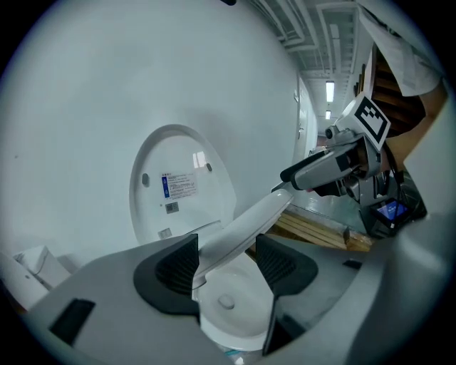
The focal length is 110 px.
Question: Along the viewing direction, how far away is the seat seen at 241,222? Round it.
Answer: 0.10 m

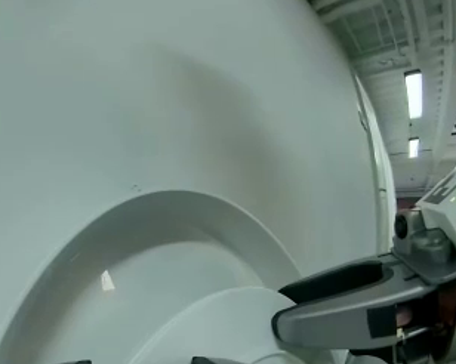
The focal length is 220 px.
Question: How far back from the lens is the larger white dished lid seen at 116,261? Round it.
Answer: 0.14 m

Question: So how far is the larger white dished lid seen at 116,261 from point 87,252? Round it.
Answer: 0.03 m

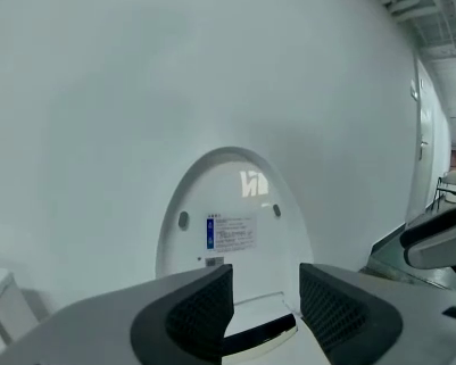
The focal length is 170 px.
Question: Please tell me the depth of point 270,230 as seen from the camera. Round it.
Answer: 0.49 m

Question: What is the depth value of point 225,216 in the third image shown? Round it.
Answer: 0.46 m

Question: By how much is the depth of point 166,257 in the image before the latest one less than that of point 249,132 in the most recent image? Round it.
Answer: 0.35 m

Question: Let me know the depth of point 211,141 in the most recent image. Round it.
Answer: 0.50 m

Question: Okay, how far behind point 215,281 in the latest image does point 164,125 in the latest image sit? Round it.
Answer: 0.36 m

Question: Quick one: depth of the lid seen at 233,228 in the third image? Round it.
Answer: 0.47 m

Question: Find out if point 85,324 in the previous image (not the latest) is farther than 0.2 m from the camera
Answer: nope

